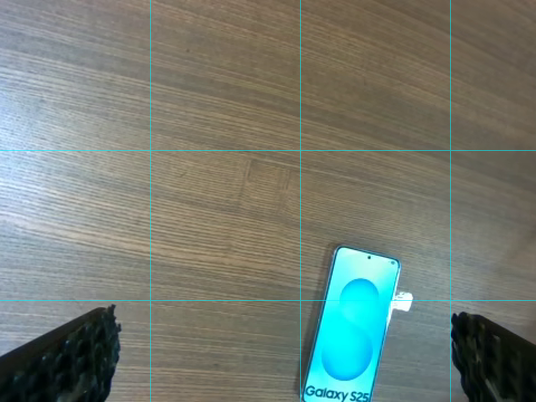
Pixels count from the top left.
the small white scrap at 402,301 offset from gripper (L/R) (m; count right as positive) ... 0.11
